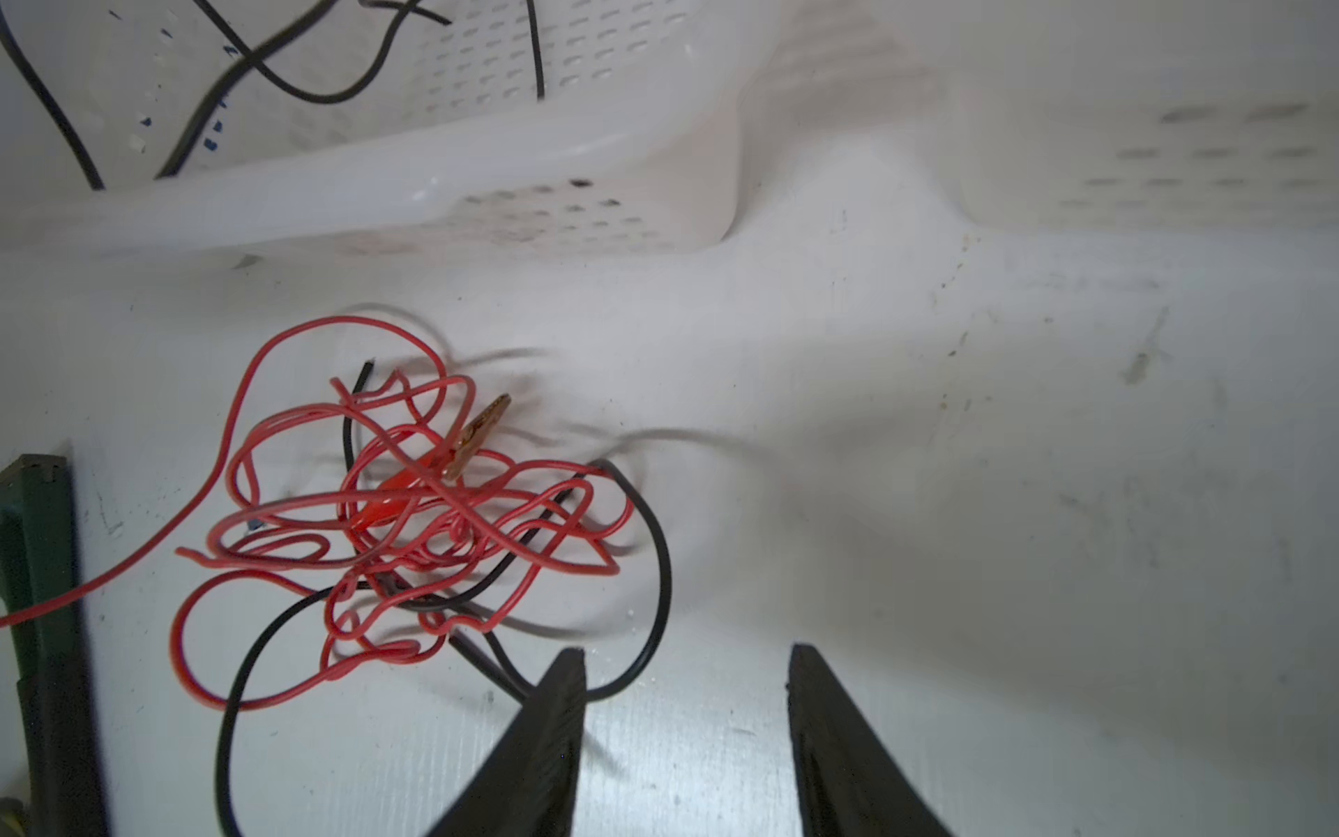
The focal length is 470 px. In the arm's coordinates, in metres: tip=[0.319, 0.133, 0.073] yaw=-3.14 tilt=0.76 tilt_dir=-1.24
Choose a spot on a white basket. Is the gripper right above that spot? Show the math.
White basket: pixel (443, 161)
Going straight down, the gripper lands at: (736, 619)
Error right in the image ≈ -0.030 m
Error up in the image ≈ 0.086 m
Image right, in the arm's axes = (cos(yaw), sin(yaw)) = (cos(-3.14), sin(-3.14)) = (-1.000, -0.002)
Image up, in the arm's axes = (-sin(yaw), cos(yaw)) = (0.002, -1.000)
Move = error right × image right + error up × image up = -0.030 × (-1.000, -0.002) + 0.086 × (0.002, -1.000) = (0.030, -0.086) m
Goal = tip + move = (0.319, 0.133) + (0.030, -0.086) = (0.349, 0.047) m
Distance to move = √(0.030² + (-0.086)²) = 0.091 m
Lined up (within 0.02 m)? 0.091 ≥ 0.02, so no
